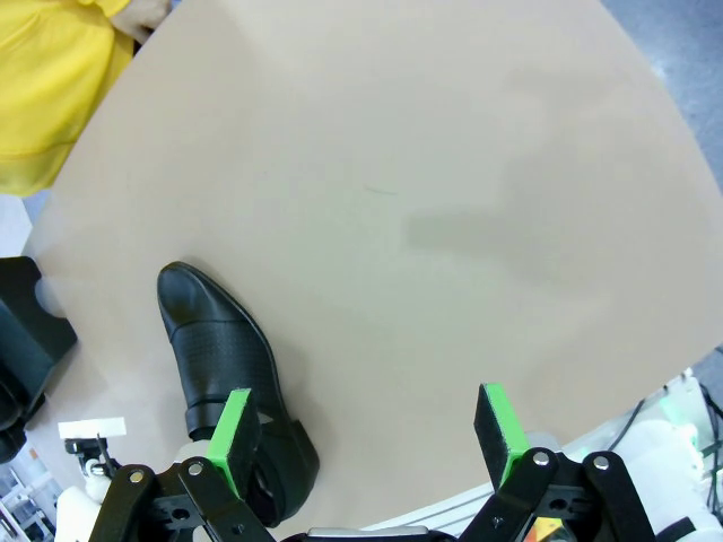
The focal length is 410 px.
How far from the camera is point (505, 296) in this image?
33.0 centimetres

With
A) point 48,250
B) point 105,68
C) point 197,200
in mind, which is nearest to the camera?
point 197,200

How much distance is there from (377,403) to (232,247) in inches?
8.18

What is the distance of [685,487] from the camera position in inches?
12.44

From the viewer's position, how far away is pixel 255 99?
1.132ft

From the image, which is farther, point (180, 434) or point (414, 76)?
point (180, 434)

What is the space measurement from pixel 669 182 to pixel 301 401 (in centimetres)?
40.6

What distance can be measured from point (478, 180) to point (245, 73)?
0.233 meters

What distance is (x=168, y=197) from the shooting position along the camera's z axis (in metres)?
0.394

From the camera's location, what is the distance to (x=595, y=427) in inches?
13.09

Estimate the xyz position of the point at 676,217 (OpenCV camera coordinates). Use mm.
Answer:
(265, -53, 272)

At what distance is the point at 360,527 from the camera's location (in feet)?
1.432

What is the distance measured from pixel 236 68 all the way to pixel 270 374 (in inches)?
11.65

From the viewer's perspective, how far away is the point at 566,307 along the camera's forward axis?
0.317 metres

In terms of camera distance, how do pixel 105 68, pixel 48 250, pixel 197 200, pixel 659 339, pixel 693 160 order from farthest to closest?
pixel 48 250 → pixel 105 68 → pixel 197 200 → pixel 659 339 → pixel 693 160

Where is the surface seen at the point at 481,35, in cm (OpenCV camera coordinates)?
(9.7, -19.8, 28.2)

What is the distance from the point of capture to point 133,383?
48.0cm

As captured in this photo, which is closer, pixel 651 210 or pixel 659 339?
pixel 651 210

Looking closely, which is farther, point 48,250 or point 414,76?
point 48,250

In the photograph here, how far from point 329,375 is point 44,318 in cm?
42.8

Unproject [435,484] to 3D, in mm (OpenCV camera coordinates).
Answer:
(78, 217, 393)

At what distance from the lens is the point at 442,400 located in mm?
368

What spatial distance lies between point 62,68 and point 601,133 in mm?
598
